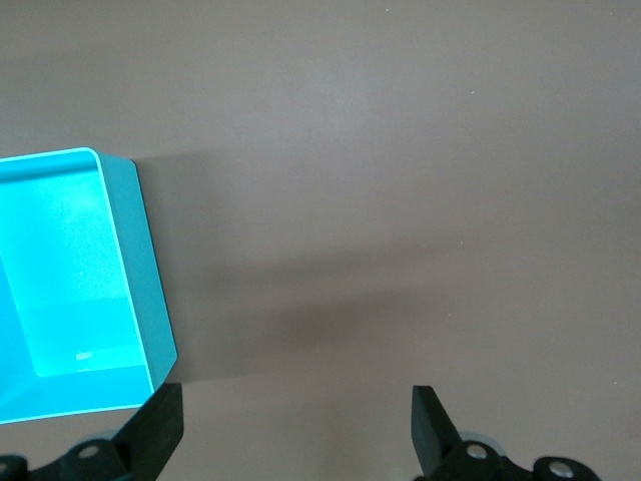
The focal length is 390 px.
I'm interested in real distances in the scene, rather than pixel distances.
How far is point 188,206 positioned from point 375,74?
317 millimetres

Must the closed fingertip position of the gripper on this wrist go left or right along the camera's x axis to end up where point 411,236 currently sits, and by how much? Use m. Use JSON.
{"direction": "right", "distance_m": 0.137}

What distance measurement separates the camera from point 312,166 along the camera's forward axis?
54.3cm

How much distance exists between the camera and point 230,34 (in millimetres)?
510

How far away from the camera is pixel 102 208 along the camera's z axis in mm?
535

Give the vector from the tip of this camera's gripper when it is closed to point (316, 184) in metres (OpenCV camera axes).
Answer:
(0.001, -0.147, 0.384)

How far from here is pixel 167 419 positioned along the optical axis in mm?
137

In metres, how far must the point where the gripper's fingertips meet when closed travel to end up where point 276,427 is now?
0.516

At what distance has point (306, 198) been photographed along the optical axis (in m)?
0.552

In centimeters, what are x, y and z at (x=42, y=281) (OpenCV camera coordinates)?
(-41.0, 5.3, 56.1)

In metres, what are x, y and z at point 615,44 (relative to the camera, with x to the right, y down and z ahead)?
(0.388, -0.266, 0.513)

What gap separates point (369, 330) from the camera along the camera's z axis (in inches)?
23.20

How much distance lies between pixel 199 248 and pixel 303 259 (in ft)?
0.501

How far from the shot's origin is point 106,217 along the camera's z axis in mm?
538

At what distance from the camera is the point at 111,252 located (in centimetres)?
54.7

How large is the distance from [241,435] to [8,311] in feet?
1.293

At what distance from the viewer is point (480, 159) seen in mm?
542

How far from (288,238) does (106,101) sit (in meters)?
0.313

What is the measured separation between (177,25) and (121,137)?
16.9 cm

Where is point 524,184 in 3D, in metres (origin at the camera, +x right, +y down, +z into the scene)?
(0.285, -0.085, 0.549)

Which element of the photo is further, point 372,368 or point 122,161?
point 372,368

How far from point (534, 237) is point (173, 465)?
2.216 ft

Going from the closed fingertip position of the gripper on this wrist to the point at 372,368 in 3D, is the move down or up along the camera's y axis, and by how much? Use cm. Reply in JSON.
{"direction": "down", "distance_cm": 12.9}
